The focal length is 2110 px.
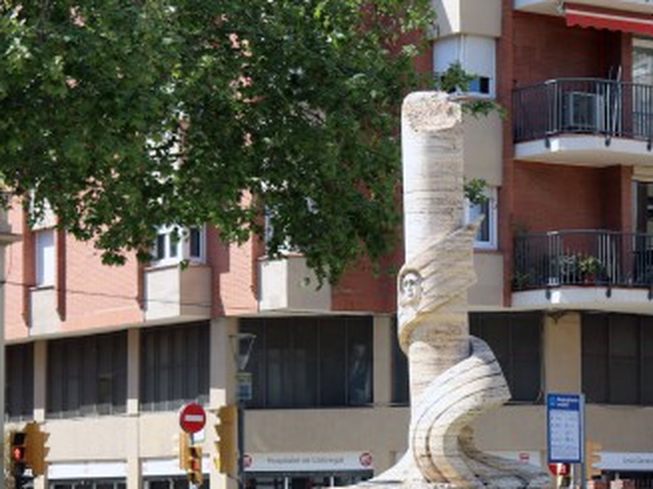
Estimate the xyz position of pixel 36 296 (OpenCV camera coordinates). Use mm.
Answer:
(-7169, 1285, 52224)

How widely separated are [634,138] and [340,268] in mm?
15827

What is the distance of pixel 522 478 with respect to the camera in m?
19.3

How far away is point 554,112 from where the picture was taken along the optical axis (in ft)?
144

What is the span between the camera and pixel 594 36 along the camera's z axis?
4544cm

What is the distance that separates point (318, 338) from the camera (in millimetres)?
45644

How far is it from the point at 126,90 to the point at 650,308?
835 inches

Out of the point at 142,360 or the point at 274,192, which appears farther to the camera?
the point at 142,360

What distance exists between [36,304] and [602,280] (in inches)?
603

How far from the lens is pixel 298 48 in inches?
1142

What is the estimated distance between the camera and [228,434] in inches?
1240

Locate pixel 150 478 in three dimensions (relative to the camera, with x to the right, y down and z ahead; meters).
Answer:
(-4.11, 5.45, 49.09)

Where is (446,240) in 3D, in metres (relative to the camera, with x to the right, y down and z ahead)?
(1.13, -0.04, 19.93)

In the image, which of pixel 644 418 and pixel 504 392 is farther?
pixel 644 418

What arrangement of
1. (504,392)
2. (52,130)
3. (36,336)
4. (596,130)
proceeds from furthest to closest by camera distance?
1. (36,336)
2. (596,130)
3. (52,130)
4. (504,392)

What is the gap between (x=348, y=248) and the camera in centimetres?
2960

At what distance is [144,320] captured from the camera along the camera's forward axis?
4775cm

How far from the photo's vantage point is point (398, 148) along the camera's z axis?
29.5 m

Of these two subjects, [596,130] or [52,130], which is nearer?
[52,130]

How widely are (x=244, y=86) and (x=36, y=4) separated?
4.41 meters

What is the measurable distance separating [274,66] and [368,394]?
17.1 metres

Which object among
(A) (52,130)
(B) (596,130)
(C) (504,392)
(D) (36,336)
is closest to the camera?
(C) (504,392)

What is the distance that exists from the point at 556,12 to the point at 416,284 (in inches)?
990
